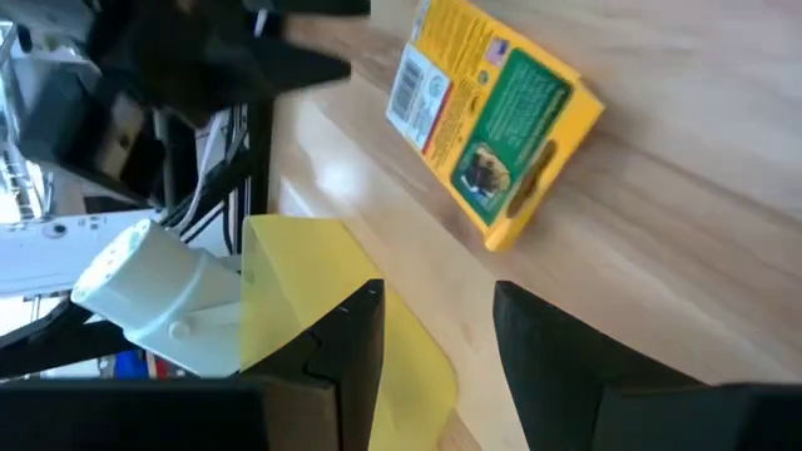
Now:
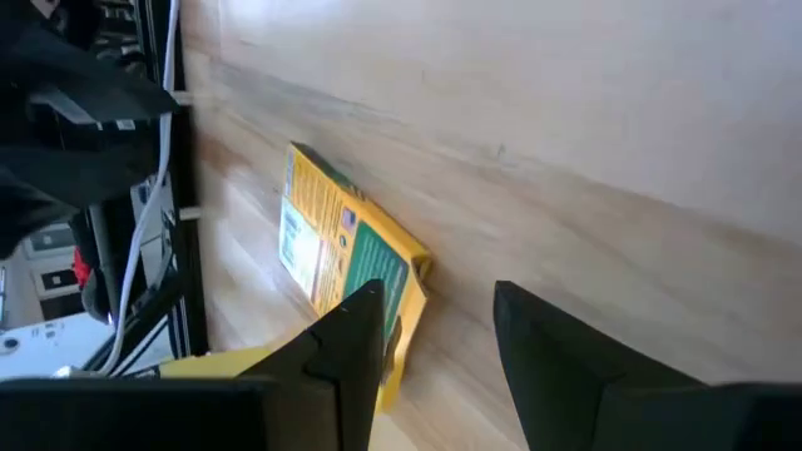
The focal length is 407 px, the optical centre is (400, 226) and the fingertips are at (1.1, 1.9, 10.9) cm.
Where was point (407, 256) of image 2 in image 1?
[573, 76]
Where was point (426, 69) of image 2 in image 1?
out of view
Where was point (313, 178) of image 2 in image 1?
[456, 13]
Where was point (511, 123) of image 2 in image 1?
out of view
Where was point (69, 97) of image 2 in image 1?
out of view
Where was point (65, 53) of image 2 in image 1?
out of view
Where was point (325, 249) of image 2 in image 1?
[454, 91]
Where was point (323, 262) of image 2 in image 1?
[449, 106]
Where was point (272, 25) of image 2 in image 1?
out of view
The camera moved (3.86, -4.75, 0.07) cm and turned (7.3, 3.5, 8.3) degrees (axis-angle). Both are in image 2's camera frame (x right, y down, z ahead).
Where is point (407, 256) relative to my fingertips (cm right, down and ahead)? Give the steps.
In image 1: (573, 76)
Lens distortion: small
Without the rotation = (573, 76) rotated by (-7.3, -3.5, -8.3) degrees = (520, 115)
Shift in y = 115 − 256 = -141 px
Pixels from centre = 115 − 226 = -111 px
Depth = (focal length × move down − pixels from centre × move ahead) ÷ shift = (407 × (-4.75) − (-111) × 0.07) ÷ (-141) = (-1933.25 − (-7.77)) ÷ (-141) = -1925.48 ÷ (-141) = 13.7 cm
Right of the camera = (x − centre x) × depth ÷ focal length = (407 − 400) × 13.7 ÷ 407 = 0.2 cm
Down from the camera = (y − centre y) × depth ÷ focal length = (256 − 226) × 13.7 ÷ 407 = 1.0 cm
Offset = (right, down, depth) − fingertips = (0.2, 1.0, 13.7) − (1.1, 1.9, 10.9) = (-0.9, -0.9, 2.8) cm
Between the fingers? no
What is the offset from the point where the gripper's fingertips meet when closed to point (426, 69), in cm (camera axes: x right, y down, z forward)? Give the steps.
In image 1: out of view, so can't triangulate
Estimated depth ≈ 12.9 cm
Right of the camera = (x − centre x) × depth ÷ focal length = (426 − 400) × 12.9 ÷ 407 = 0.8 cm
Down from the camera = (y − centre y) × depth ÷ focal length = (69 − 226) × 12.9 ÷ 407 = -5.0 cm
Offset = (right, down, depth) − fingertips = (0.8, -5.0, 12.9) − (1.1, 1.9, 10.9) = (-0.3, -6.9, 2.0) cm
Between the fingers? no
